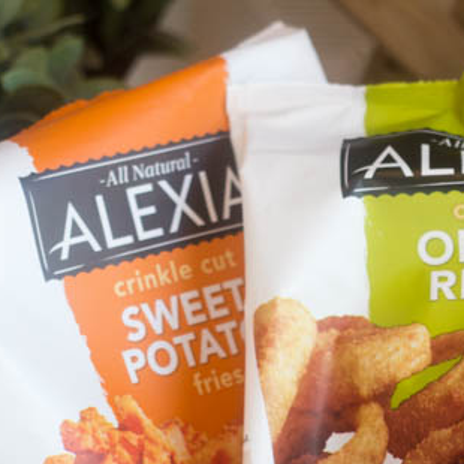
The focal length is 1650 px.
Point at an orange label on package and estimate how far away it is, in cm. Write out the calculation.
Position in the image: (150, 241)
Edge pixels: (120, 95), (186, 421)
Apparent span = √((186 - 120)² + (421 - 95)²) = 333 px
True span ≈ 13.7 cm
Depth = focal length · true span / apparent span = 1650 · 13.7 / 333 = 67.9 cm
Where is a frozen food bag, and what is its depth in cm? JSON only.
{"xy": [98, 350], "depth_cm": 67.4}
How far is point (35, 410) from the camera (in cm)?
66.6
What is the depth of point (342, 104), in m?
0.679
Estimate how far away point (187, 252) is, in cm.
68.4
